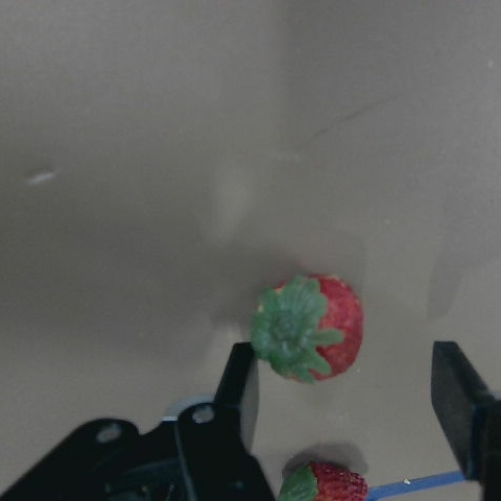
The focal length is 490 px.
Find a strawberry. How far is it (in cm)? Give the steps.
Pixel: (308, 318)
Opposite edges: (252, 329), (361, 329)
Apparent span = 361 − 252 = 109 px
Real span ≈ 2.9 cm
Depth = focal length × real span / apparent span = 490 × 2.9 / 109 = 13.0 cm
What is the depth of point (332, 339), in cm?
12.4
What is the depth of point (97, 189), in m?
0.123
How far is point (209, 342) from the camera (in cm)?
15.6
